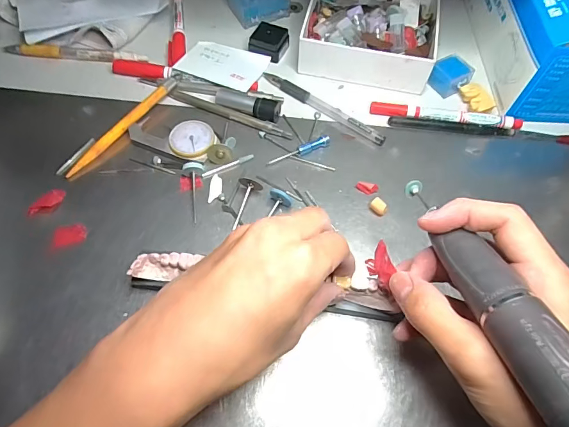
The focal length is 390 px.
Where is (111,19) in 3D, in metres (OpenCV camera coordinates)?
(-0.174, -0.195, 0.391)

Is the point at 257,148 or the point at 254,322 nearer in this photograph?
the point at 254,322

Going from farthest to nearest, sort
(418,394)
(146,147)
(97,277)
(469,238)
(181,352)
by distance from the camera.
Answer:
(146,147), (97,277), (418,394), (469,238), (181,352)

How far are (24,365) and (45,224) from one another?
0.10 m

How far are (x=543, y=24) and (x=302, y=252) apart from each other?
299 millimetres

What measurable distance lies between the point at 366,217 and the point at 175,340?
18.8 cm

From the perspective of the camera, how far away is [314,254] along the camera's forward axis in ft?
0.59

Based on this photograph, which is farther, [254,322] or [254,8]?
[254,8]

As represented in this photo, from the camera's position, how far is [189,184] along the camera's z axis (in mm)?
314

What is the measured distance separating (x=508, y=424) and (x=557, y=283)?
0.07 meters

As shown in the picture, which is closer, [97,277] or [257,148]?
[97,277]

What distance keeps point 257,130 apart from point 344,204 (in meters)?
0.10

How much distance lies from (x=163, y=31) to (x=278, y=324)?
37.1 cm

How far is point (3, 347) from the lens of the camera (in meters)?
0.25

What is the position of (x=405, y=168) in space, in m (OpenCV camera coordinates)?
(0.103, -0.039, 0.331)

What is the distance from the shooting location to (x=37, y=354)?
249 mm

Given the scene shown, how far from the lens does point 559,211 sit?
316mm

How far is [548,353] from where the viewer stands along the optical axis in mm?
145

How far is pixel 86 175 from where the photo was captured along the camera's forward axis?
317 mm

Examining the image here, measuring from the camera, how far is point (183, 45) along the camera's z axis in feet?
1.30

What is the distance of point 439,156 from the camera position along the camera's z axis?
33.7 centimetres

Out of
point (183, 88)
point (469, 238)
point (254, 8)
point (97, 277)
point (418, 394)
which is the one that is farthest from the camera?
point (254, 8)

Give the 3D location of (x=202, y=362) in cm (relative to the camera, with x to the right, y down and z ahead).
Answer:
(-3.3, 6.1, 15.9)
